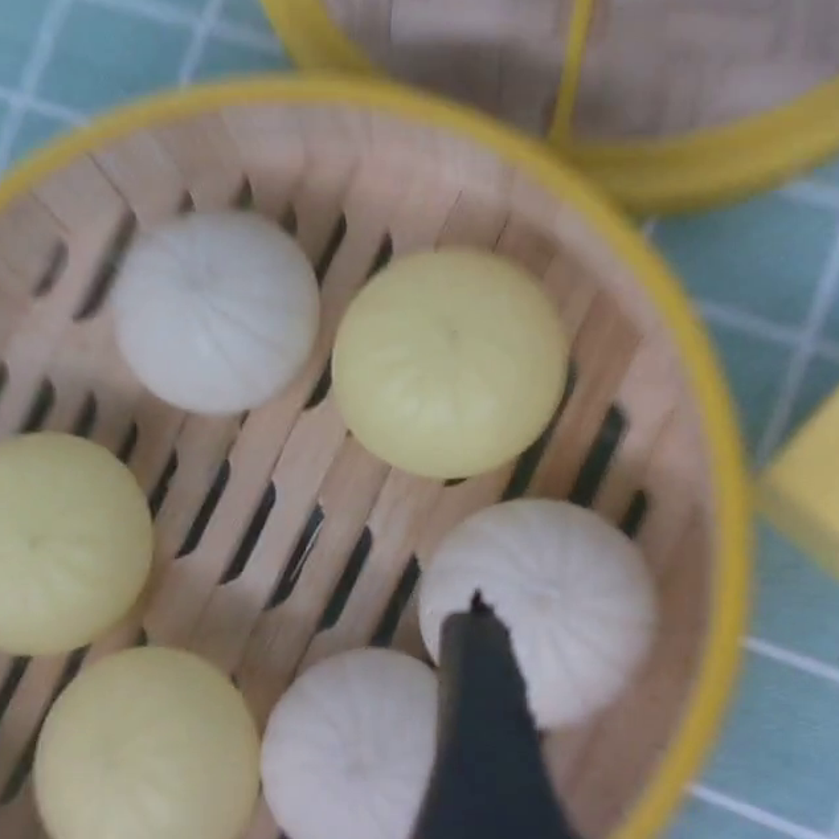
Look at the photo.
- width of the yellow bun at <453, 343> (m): 0.055
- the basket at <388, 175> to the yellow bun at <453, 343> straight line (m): 0.056
